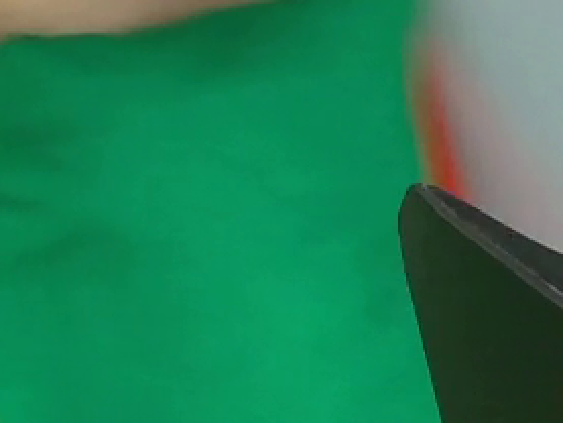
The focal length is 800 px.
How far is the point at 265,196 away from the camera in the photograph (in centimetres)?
33.1

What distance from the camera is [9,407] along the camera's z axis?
314 millimetres

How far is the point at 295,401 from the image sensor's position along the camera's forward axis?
34.9 cm

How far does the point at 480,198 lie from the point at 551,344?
0.31m

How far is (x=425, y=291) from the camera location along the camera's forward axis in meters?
0.14

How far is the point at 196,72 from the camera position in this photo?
31.2 centimetres

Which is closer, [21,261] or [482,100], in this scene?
[21,261]

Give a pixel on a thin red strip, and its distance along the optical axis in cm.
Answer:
(438, 135), 38.0 cm

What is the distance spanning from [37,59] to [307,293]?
147mm

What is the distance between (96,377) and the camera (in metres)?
0.32

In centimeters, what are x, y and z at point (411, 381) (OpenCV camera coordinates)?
(5.5, 7.2, 36.5)

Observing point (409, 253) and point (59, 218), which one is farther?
point (59, 218)

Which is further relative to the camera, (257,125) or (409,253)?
(257,125)

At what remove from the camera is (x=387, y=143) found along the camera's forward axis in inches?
13.77

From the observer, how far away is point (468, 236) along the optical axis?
0.402 feet

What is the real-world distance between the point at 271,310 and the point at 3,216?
0.382ft

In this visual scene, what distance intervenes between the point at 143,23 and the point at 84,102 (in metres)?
0.07

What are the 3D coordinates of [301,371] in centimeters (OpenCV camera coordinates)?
(0.7, 6.6, 34.8)
